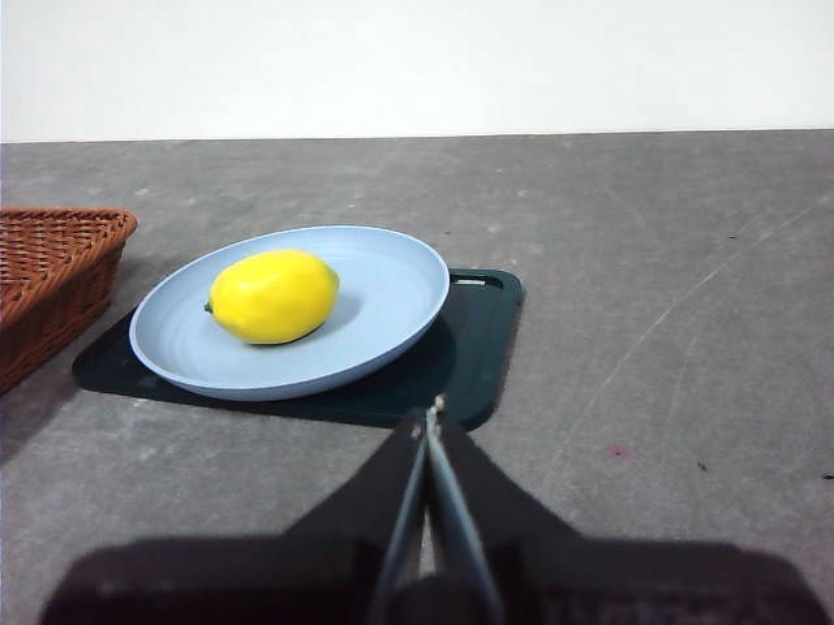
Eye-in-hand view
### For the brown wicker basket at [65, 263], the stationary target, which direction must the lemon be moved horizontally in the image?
left

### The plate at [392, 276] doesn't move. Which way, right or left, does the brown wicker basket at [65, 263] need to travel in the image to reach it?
right

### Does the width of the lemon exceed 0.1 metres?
No.

